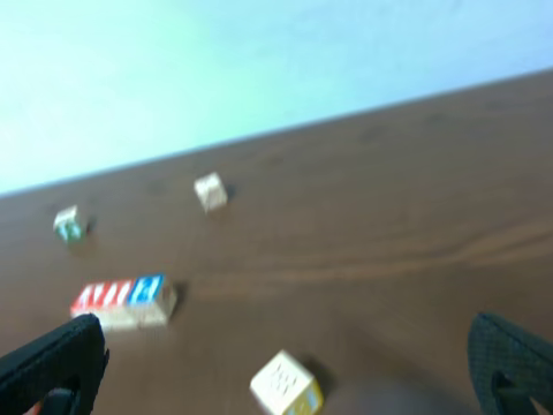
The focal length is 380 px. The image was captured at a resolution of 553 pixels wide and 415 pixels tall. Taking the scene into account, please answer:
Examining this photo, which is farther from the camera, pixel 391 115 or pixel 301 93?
pixel 301 93

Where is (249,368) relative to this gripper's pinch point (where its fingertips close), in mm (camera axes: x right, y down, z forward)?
(-21, 84, 181)

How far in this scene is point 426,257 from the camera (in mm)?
313

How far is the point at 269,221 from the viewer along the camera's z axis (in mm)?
418

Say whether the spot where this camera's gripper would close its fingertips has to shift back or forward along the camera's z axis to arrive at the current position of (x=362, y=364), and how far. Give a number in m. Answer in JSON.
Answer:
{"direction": "forward", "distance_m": 0.158}

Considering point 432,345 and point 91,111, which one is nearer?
point 432,345

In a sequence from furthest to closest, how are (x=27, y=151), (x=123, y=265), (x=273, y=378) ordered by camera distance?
(x=27, y=151) → (x=123, y=265) → (x=273, y=378)

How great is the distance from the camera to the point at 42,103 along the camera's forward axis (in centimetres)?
67.1

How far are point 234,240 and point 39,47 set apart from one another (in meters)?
0.504

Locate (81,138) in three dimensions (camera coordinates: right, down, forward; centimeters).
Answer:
(-36.6, -12.9, 70.0)

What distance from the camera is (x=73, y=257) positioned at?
0.474 m

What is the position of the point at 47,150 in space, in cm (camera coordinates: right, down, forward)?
(-44.4, -11.1, 72.5)

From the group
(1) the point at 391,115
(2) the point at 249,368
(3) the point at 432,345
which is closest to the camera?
(3) the point at 432,345

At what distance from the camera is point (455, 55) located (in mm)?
538

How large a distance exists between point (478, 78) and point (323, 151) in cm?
26.6

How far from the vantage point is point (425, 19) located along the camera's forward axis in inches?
20.40

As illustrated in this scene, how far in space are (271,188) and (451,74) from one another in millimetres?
329

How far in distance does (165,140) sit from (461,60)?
0.500m

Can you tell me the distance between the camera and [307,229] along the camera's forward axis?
15.26 inches

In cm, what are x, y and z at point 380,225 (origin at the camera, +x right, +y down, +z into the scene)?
(10.1, 1.7, 36.1)

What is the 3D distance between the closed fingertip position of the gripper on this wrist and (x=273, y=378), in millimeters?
153

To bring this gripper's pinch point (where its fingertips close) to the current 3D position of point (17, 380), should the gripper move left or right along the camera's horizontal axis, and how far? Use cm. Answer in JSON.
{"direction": "left", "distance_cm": 4.9}

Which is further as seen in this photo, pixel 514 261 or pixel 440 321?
pixel 514 261

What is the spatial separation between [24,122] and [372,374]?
0.751 metres

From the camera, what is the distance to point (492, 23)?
0.510 meters

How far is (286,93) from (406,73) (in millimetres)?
186

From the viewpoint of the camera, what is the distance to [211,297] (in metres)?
0.347
